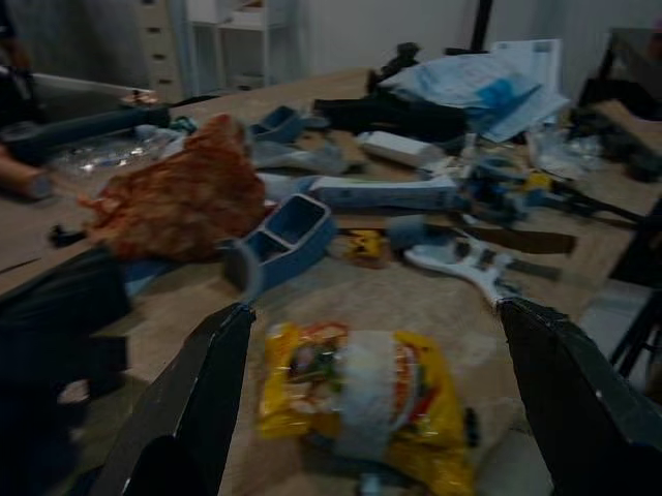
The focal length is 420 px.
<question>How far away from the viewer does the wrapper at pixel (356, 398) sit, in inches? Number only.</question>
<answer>7</answer>
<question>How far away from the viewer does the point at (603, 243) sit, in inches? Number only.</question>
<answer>14</answer>
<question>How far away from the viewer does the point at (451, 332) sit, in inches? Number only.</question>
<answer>10</answer>
